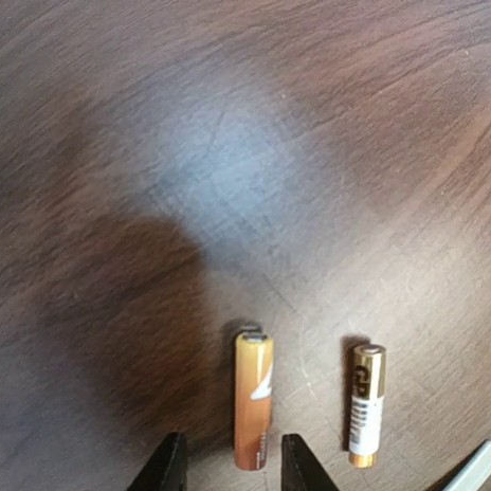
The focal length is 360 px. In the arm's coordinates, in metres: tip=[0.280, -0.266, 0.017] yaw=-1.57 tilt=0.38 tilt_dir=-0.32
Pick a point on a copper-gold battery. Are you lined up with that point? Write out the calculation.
Copper-gold battery: pixel (370, 355)
Where the gripper would land: (231, 438)
Gap right in the image: about 0.043 m
Gap up in the image: about 0.025 m
Image right, in the arm's axes = (cos(yaw), sin(yaw)) = (cos(-1.57), sin(-1.57)) = (0.001, -1.000)
Image up, in the arm's axes = (-sin(yaw), cos(yaw)) = (1.000, 0.001)
Move = gap right * image right + gap up * image up = 0.043 * (0.001, -1.000) + 0.025 * (1.000, 0.001) = (0.025, -0.043) m
Target = tip + move = (0.280, -0.266) + (0.025, -0.043) = (0.305, -0.309) m
Distance to move = sqrt(0.025^2 + (-0.043)^2) = 0.050 m
Lined up (within 0.02 m)? 0.050 >= 0.02, so no
